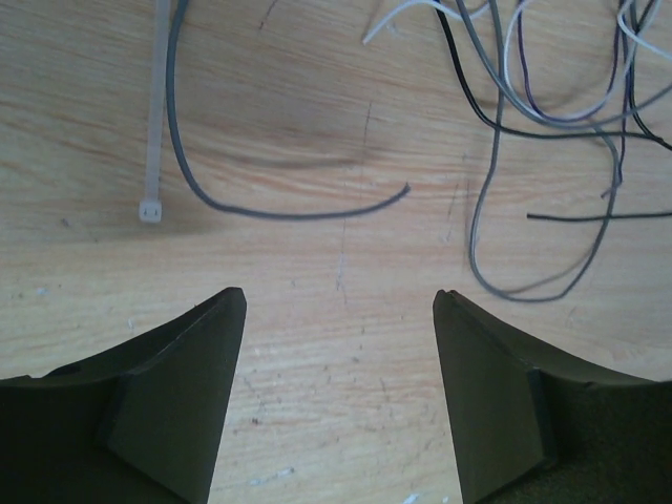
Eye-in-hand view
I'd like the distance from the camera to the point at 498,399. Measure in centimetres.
8.6 centimetres
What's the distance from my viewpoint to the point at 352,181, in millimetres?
187 millimetres
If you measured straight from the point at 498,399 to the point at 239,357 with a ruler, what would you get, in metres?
0.133 metres
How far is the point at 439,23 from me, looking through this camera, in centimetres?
18.1 centimetres
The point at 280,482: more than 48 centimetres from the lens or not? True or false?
false
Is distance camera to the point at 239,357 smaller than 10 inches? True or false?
true
